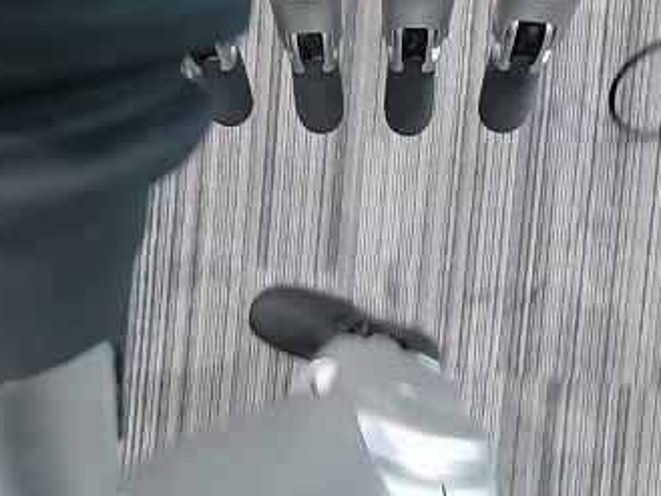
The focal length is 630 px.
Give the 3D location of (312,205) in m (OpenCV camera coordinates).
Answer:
(-0.017, -0.040, 0.603)

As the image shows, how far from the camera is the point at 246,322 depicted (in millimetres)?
605

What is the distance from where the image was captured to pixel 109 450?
81mm

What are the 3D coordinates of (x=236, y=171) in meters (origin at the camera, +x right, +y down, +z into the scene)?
(-0.088, -0.071, 0.603)

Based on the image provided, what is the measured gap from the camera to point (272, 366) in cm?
60.6

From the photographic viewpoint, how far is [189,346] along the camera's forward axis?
60.6 centimetres

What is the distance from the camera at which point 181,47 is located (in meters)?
0.063

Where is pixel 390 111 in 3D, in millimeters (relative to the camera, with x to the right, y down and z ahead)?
(18, -40, 189)

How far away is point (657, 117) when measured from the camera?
0.599m

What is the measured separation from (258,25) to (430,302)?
30.5 centimetres

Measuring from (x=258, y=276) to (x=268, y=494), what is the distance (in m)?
0.431

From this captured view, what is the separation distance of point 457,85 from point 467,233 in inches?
5.54

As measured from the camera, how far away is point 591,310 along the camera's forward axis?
60.3 cm

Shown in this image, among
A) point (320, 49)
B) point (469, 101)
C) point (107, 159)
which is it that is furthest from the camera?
point (469, 101)

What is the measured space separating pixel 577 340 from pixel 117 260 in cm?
60.3

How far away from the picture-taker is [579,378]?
60.4cm

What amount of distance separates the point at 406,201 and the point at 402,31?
1.469 ft

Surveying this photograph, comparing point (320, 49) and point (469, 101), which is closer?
point (320, 49)

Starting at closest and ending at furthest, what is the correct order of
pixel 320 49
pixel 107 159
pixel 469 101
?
pixel 107 159 < pixel 320 49 < pixel 469 101

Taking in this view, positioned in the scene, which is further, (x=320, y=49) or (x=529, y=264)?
(x=529, y=264)

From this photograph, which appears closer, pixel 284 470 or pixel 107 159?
pixel 107 159

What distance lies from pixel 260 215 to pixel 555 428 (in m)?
0.352

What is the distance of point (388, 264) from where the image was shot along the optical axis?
60.5cm
